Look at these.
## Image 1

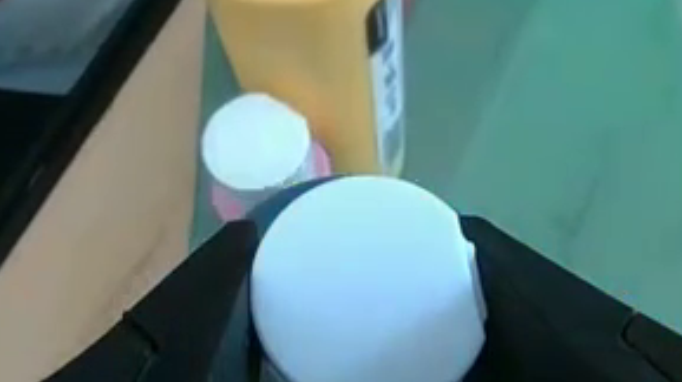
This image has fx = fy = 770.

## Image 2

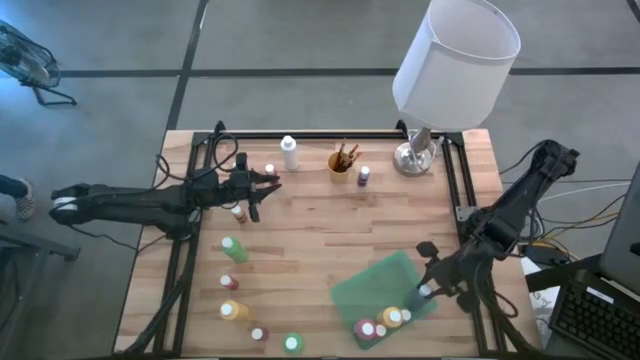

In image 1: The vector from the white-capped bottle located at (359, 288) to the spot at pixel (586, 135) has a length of 8.8 inches.
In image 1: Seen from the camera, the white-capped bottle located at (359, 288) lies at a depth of 3.4 inches.
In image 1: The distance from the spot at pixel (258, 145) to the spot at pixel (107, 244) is 5.0 inches.
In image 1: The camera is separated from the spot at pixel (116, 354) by 2.7 inches.
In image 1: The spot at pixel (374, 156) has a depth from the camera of 9.6 inches.
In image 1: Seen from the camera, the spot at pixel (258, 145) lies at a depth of 7.4 inches.
